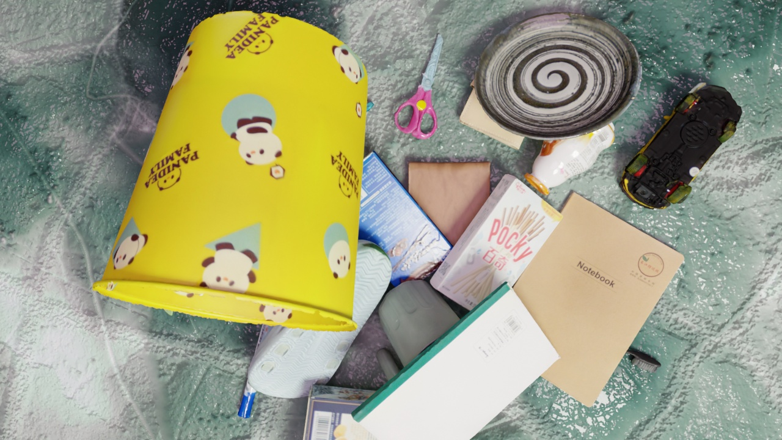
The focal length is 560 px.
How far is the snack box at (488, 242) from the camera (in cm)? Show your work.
Opposite edges: (535, 193), (457, 303)
Physical size across the line of sight: about 15.9 cm
Size in pixels = sqrt((535 - 457)^2 + (303 - 193)^2) = 135 px
Distance = focal length * physical size / size in pixels = 560 * 15.9 / 135 = 66.0 cm
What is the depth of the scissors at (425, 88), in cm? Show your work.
Opposite edges: (442, 39), (396, 126)
Physical size across the line of sight: about 12.3 cm
Size in pixels = sqrt((442 - 396)^2 + (126 - 39)^2) = 98 px
Distance = focal length * physical size / size in pixels = 560 * 12.3 / 98 = 70.3 cm
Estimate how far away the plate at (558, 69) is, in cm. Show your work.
Opposite edges: (474, 76), (640, 76)
Physical size across the line of sight: about 18.8 cm
Size in pixels = 640 - 474 = 166 px
Distance = focal length * physical size / size in pixels = 560 * 18.8 / 166 = 63.4 cm
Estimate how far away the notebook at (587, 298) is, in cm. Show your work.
Opposite edges: (635, 226), (541, 375)
Physical size across the line of sight: about 20.7 cm
Size in pixels = sqrt((635 - 541)^2 + (375 - 226)^2) = 176 px
Distance = focal length * physical size / size in pixels = 560 * 20.7 / 176 = 65.9 cm
